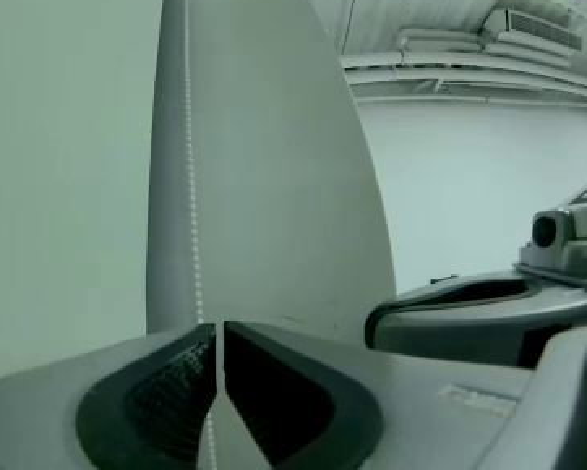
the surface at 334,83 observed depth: 20.3 cm
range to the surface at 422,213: 181.5 cm
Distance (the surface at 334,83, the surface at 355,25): 188.1 cm
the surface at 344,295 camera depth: 17.9 cm
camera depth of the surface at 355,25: 145.1 cm
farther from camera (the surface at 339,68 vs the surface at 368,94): The surface at 368,94
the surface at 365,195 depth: 19.0 cm
